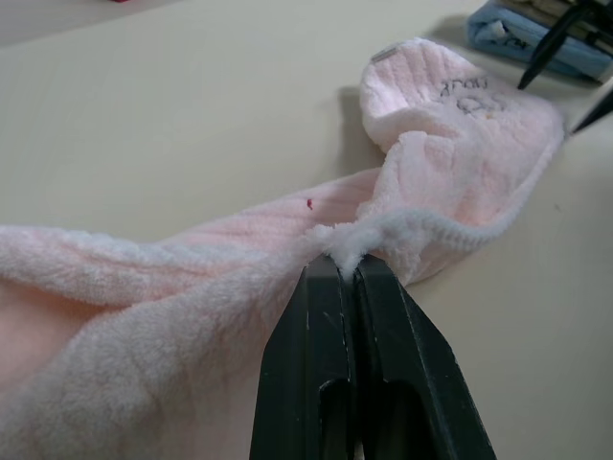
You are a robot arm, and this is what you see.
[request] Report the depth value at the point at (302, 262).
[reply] 0.093m
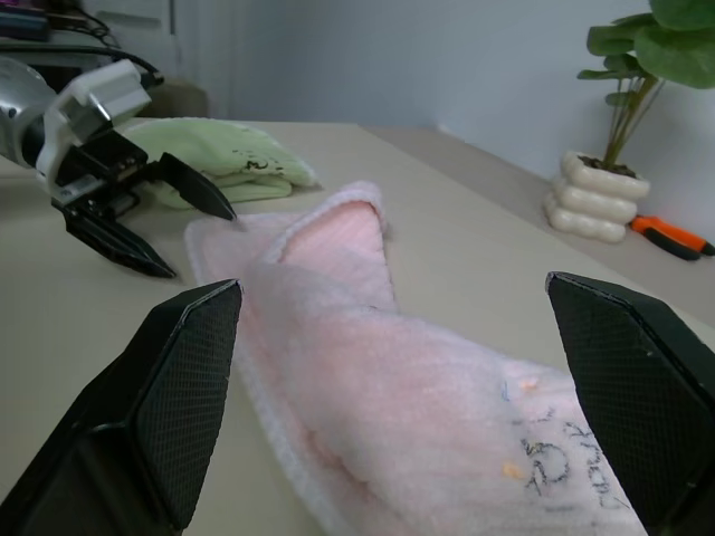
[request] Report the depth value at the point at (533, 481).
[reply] 0.188m
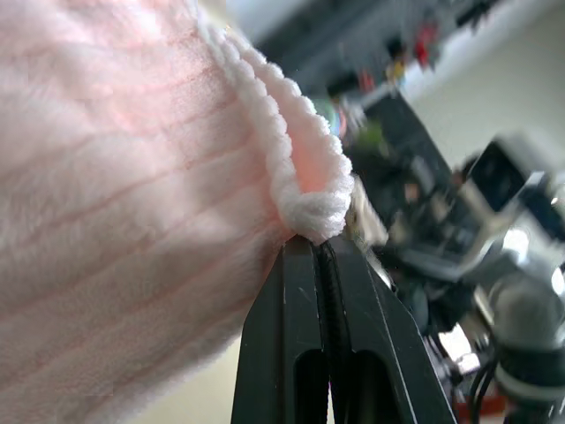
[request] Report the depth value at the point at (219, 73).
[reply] 0.131m
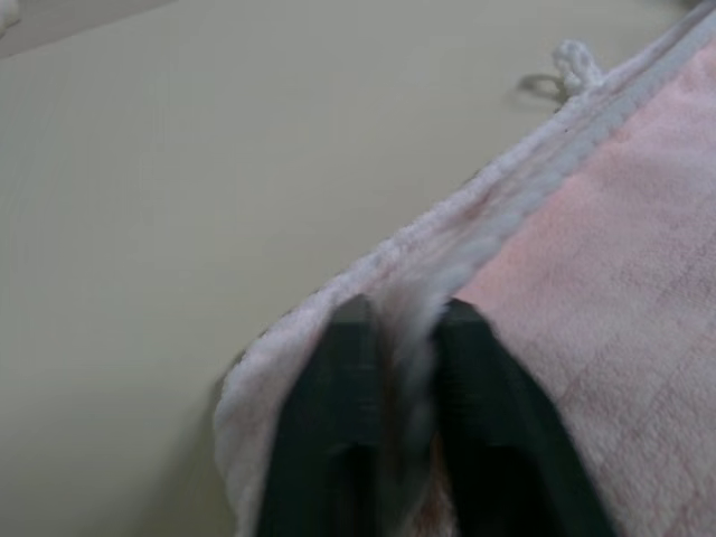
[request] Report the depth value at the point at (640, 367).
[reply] 0.089m
